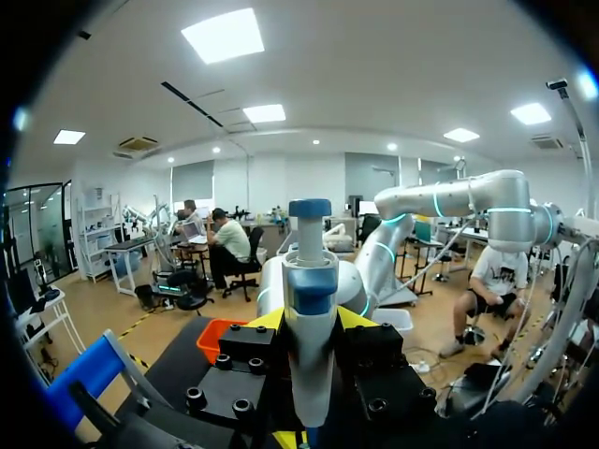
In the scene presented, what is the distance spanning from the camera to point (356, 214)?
5019 millimetres

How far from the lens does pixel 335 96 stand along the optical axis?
7.285 feet

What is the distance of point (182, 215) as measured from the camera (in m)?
3.24

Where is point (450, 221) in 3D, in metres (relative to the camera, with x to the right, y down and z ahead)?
(3.303, -0.305, 3.807)

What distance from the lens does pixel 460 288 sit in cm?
230.7

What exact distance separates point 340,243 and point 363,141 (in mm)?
3147

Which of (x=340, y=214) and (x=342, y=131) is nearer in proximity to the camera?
(x=342, y=131)

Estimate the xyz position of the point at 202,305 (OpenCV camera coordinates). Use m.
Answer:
(-0.985, 0.657, 1.563)

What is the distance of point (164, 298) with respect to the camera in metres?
2.10

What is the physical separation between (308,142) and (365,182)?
6.632 feet

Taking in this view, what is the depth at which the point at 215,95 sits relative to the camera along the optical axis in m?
1.86

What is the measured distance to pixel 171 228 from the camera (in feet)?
8.49

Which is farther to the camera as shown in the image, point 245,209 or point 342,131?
point 245,209

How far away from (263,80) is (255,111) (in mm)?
812

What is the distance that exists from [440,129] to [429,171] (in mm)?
2632

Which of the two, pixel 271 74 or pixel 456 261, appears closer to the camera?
pixel 271 74

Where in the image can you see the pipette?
(309, 318)

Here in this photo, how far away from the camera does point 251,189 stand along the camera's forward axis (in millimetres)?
5025
